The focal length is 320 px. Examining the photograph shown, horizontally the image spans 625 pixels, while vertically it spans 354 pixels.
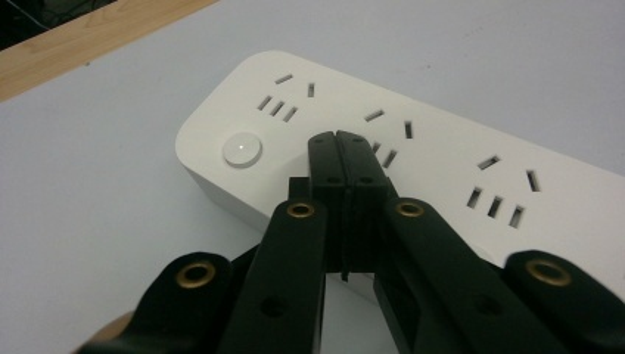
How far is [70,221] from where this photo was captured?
155mm

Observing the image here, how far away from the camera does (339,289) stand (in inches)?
4.85

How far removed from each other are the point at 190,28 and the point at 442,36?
0.547 feet

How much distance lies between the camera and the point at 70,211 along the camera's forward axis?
158 millimetres

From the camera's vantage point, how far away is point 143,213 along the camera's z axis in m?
0.15

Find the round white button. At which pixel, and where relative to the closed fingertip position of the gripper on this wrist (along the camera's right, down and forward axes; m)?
(243, 149), offset (-0.036, -0.013, 0.013)

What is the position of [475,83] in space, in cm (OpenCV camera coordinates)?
(8.5, -4.9, 16.6)

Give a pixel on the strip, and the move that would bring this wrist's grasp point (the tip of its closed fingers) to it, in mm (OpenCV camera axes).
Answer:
(442, 170), offset (35, -4, -1)

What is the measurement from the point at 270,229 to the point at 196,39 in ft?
0.63

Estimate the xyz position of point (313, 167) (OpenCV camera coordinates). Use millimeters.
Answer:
(0, -3, 90)

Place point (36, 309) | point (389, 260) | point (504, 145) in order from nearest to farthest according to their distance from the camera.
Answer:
1. point (389, 260)
2. point (504, 145)
3. point (36, 309)

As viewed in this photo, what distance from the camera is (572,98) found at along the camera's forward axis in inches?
6.07

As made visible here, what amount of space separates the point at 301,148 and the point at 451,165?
5.4 cm

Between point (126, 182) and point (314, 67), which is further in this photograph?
point (126, 182)

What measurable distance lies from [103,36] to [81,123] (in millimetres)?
115

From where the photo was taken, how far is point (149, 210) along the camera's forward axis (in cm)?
15.3

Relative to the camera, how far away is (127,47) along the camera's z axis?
8.73 inches

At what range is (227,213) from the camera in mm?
147

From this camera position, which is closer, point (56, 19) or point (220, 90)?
point (220, 90)
